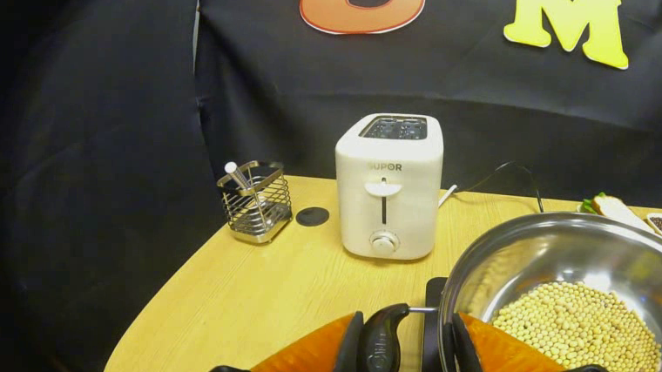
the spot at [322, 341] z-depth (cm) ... 11.3
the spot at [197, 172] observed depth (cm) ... 63.9
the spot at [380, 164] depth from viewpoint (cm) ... 26.5
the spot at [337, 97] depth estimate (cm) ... 55.8
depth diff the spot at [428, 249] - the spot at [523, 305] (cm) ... 13.9
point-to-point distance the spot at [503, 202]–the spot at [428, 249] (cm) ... 24.4
